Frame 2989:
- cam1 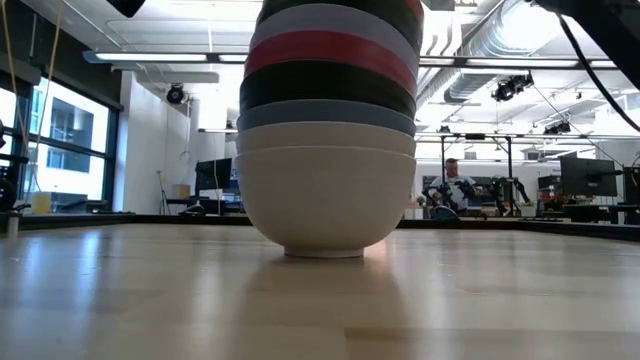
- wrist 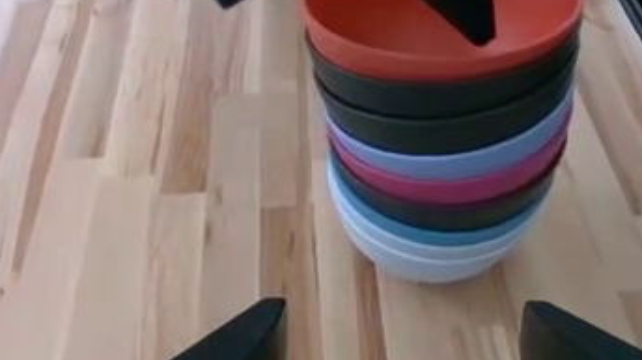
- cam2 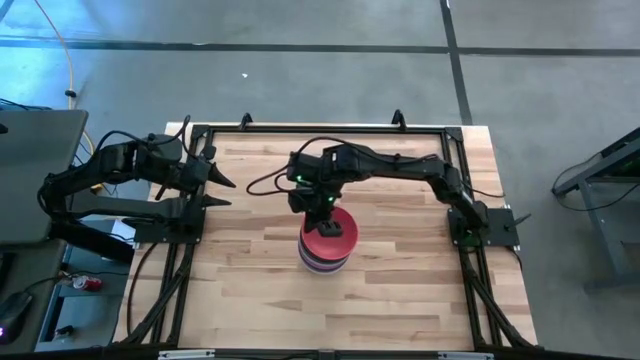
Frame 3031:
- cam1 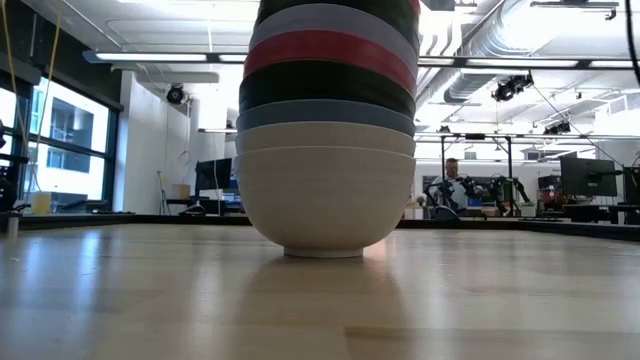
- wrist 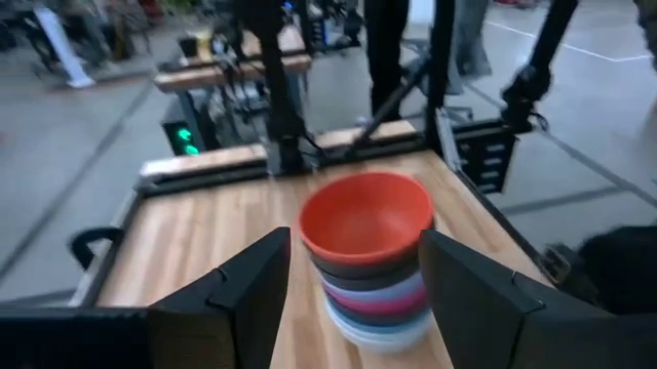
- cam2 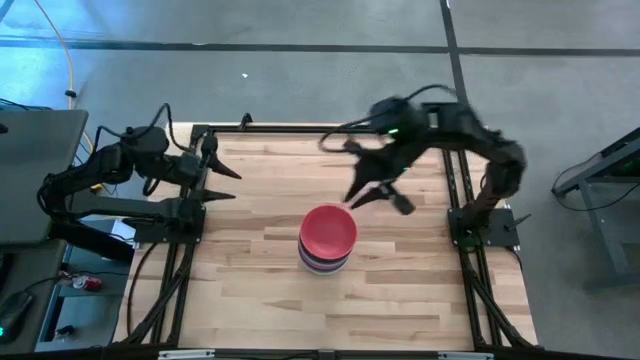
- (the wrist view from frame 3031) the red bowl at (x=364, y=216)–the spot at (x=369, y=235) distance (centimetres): 2.4
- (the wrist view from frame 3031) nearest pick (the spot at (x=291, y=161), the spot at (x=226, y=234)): spot at (x=226, y=234)
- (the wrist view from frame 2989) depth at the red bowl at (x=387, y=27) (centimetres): 36.2
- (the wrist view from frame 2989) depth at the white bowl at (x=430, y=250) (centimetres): 35.8
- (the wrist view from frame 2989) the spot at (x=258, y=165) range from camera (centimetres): 52.8
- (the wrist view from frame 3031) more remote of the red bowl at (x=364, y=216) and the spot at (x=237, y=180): spot at (x=237, y=180)
